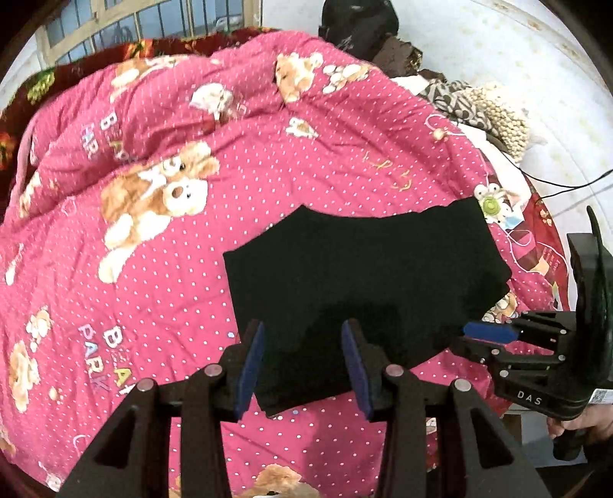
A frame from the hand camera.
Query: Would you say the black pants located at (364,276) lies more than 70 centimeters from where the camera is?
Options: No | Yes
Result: No
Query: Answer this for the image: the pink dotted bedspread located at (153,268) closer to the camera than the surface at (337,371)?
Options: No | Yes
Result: No
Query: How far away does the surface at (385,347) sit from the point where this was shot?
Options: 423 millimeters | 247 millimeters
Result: 247 millimeters
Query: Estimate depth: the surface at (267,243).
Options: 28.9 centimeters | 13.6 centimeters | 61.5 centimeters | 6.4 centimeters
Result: 28.9 centimeters
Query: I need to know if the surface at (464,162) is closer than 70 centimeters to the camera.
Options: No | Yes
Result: Yes
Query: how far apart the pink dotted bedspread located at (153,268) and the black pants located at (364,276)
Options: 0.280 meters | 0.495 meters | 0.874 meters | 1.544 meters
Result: 0.280 meters
